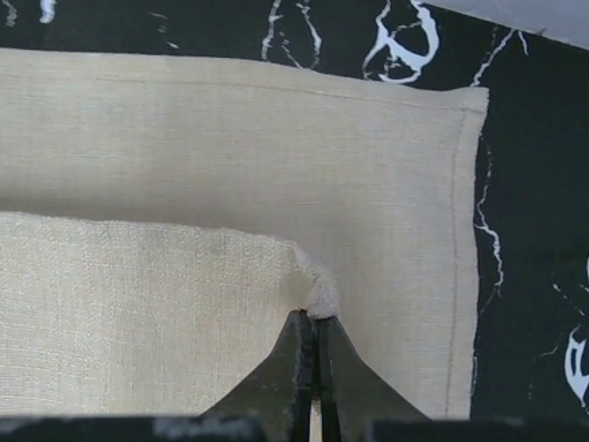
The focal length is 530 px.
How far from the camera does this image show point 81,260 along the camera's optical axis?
180mm

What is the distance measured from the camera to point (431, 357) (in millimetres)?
197

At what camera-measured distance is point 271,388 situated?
88mm

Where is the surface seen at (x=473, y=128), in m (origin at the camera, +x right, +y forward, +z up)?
(0.072, 0.210, 0.037)

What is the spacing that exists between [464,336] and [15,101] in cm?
18.2

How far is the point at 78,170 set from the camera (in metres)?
0.187

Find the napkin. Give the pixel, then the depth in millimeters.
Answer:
[155,117], 192 millimeters

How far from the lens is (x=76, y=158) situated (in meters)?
0.187

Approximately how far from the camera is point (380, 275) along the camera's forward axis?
196mm

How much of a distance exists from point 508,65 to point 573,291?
0.098 meters

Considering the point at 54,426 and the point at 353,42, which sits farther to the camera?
the point at 353,42

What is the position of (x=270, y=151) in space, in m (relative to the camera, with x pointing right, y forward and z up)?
(-0.009, 0.196, 0.025)

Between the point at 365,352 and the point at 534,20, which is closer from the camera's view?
the point at 365,352

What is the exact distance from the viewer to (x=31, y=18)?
0.634 ft

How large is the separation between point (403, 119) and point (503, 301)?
83mm

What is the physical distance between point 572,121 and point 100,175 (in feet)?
0.623

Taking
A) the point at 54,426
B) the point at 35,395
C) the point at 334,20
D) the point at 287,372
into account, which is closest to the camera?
the point at 54,426

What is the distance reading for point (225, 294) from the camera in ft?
0.589
